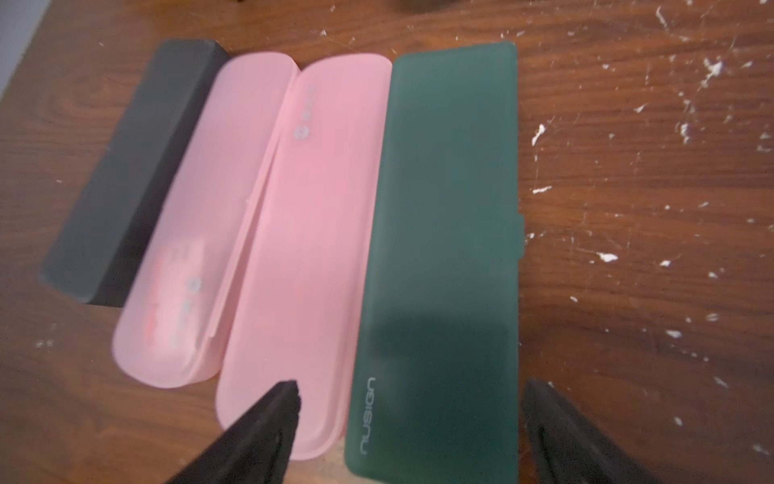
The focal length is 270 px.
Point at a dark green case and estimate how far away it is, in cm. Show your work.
Position in the image: (448, 189)
Opposite edges: (368, 261), (518, 264)
Apparent size = √((518 - 368)² + (264 - 261)²) = 150 px
True size ≈ 7.1 cm
Depth = focal length · true size / apparent size = 270 · 7.1 / 150 = 12.8 cm
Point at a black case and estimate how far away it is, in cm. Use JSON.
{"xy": [126, 181], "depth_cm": 20.3}
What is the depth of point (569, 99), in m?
0.164
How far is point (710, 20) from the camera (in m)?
0.154
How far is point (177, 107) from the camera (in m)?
0.215
